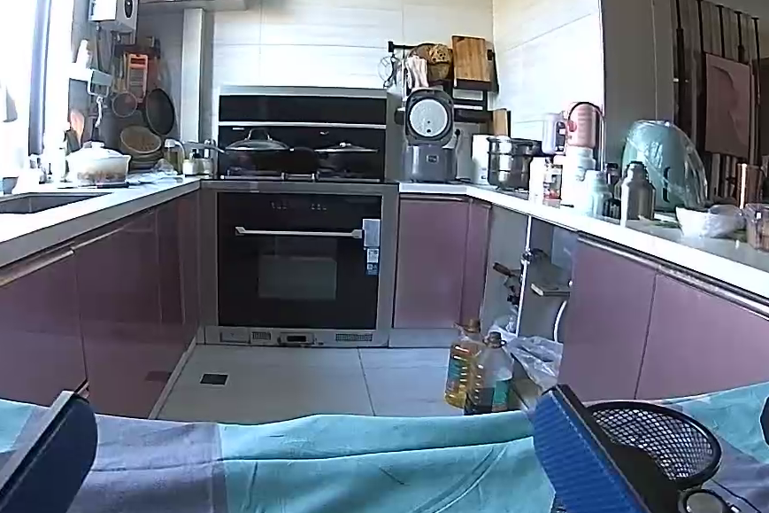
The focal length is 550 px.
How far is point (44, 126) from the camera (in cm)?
216.8
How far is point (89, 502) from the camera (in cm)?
29.4
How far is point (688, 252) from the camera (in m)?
0.87
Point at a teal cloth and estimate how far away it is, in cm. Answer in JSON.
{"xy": [310, 485], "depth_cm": 33.4}
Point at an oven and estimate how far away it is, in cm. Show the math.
Position in the image: (305, 272)
Endpoints: (217, 258), (393, 266)
Size in the image = √((393 − 217)² + (266 − 258)²) = 176 px
Actual size ≈ 81.4 cm
Depth = focal length × actual size / size in the image = 550 × 81.4 / 176 = 254.4 cm
